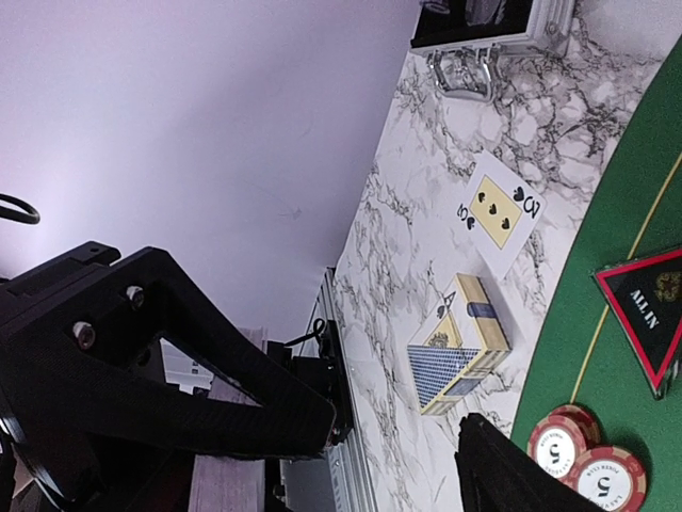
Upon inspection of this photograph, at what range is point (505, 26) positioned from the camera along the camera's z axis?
190mm

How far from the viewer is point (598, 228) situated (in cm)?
15.1

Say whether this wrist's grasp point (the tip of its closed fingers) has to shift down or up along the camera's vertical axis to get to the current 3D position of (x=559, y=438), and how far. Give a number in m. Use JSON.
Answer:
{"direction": "down", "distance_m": 0.038}

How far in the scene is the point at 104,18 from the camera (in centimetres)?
37.8

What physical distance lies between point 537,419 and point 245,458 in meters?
0.17

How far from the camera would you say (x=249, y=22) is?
0.42m

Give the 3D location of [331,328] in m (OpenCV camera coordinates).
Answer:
(-0.001, 0.118, 0.574)

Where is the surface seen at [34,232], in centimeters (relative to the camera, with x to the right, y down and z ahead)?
(-58.1, -4.2, 55.3)

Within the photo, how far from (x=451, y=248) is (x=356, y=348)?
0.23 metres

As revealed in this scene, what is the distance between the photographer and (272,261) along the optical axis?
0.66 metres

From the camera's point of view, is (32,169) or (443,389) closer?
(443,389)

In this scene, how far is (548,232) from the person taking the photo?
0.19 metres

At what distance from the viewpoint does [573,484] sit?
0.389 feet

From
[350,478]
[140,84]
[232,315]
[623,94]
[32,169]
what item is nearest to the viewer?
[623,94]

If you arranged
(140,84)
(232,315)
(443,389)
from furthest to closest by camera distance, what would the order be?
1. (232,315)
2. (140,84)
3. (443,389)

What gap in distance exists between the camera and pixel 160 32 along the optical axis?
40.9 centimetres

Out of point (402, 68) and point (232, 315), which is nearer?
point (402, 68)

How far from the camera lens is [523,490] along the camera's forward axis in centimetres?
5.6

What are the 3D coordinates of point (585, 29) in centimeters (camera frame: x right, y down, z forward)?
(15.4, -13.6, 15.7)

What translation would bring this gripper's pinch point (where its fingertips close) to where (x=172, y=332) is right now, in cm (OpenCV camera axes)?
(-4.9, -2.8, 0.8)

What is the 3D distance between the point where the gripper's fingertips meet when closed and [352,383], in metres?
0.39

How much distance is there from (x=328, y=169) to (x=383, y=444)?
402 millimetres

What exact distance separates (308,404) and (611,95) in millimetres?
206

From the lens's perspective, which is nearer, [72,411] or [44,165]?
[72,411]

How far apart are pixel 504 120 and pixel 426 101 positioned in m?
0.15

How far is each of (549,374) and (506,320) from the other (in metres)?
0.05

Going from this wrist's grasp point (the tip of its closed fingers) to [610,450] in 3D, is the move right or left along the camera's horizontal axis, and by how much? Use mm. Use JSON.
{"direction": "right", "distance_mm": 117}
